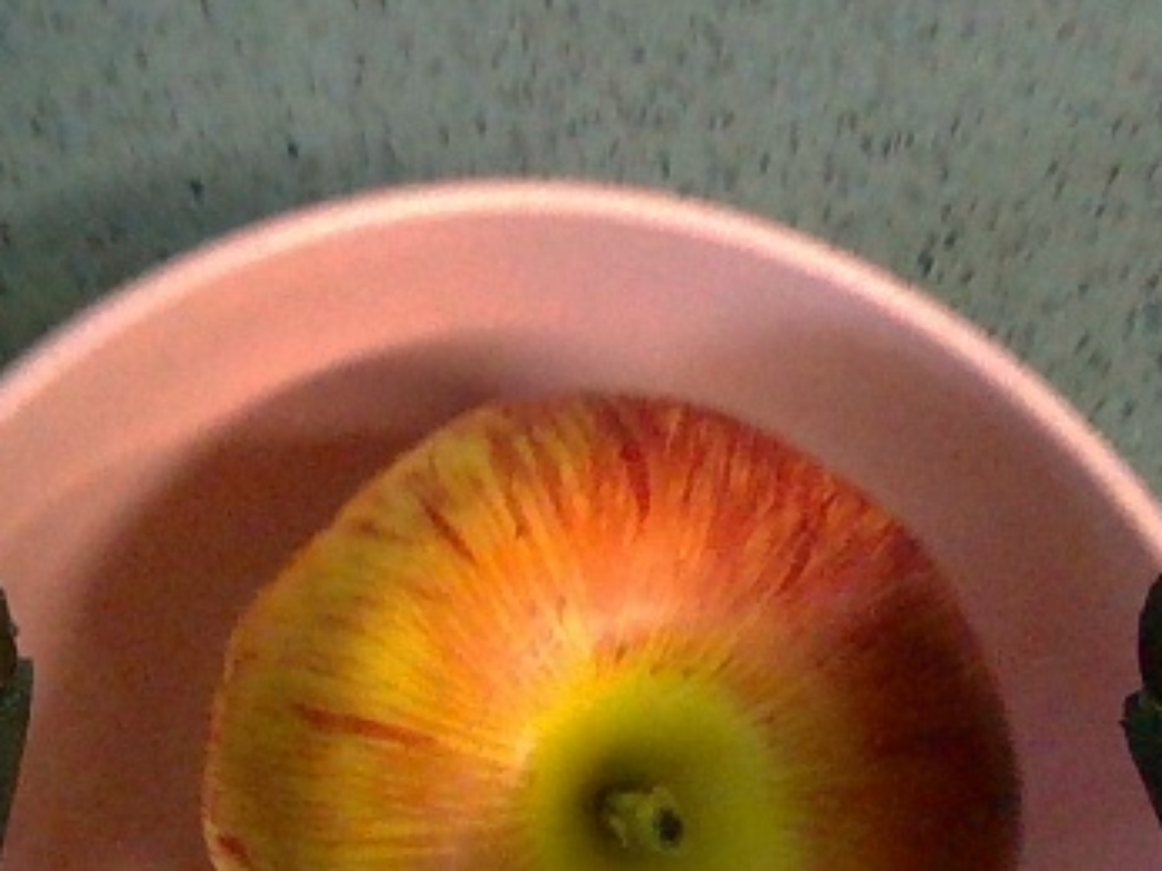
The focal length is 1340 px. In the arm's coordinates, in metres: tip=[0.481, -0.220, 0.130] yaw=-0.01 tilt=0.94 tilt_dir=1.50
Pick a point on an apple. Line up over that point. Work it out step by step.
Apple: pixel (611, 778)
Going straight down, the gripper lands at: (545, 598)
Offset right in the image ≈ 0.005 m
Offset up in the image ≈ -0.013 m
Image right, in the arm's axes = (cos(yaw), sin(yaw)) = (cos(-0.01), sin(-0.01)) = (1.000, -0.010)
Image up, in the arm's axes = (-sin(yaw), cos(yaw)) = (0.010, 1.000)
Move = offset right * image right + offset up * image up = 0.005 * (1.000, -0.010) + (-0.013) * (0.010, 1.000) = (0.005, -0.013) m
New position = tip + move = (0.481, -0.220) + (0.005, -0.013) = (0.486, -0.233) m
Length of the move = sqrt(0.005^2 + (-0.013)^2) = 0.014 m
Lined up already (within 0.02 m)? 0.014 < 0.02, so yes
